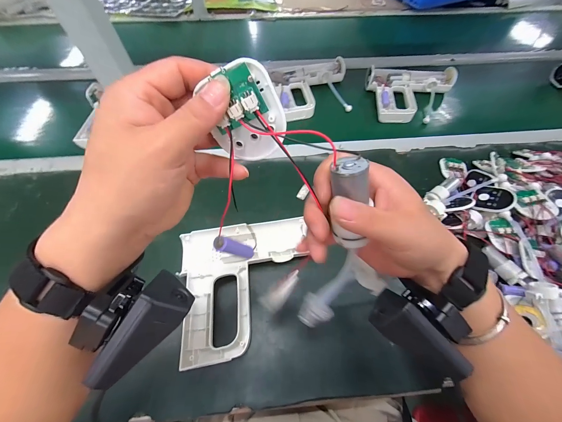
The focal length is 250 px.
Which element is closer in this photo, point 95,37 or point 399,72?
point 95,37

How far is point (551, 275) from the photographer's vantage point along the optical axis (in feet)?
1.195

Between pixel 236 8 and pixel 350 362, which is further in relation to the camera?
pixel 236 8

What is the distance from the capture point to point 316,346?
0.335m

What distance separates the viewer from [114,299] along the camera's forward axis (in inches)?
5.44

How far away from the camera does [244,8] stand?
929mm

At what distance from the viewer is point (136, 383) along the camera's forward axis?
13.09 inches

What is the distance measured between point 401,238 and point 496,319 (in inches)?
4.40

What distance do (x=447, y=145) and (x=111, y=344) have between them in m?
0.634

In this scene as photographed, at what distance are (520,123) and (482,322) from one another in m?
0.932

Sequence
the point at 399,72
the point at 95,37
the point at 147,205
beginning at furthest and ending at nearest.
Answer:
1. the point at 399,72
2. the point at 95,37
3. the point at 147,205

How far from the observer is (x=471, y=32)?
965mm

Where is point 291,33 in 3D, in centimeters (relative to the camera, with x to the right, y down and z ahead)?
(3.7, -63.8, 88.4)

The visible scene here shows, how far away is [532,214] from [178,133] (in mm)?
496

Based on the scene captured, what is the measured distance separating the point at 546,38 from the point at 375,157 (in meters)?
1.694

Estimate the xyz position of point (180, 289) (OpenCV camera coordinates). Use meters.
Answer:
(-0.064, 0.050, 0.156)

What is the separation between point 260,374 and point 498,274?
0.378m

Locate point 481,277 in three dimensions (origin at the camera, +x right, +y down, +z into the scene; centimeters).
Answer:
(14.7, 4.9, 18.0)

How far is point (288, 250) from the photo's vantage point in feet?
1.265

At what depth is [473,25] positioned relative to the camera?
0.950m

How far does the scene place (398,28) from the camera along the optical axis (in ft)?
3.234

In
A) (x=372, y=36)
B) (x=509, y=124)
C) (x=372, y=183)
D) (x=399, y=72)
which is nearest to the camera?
(x=372, y=183)

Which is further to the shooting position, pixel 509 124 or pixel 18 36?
pixel 18 36
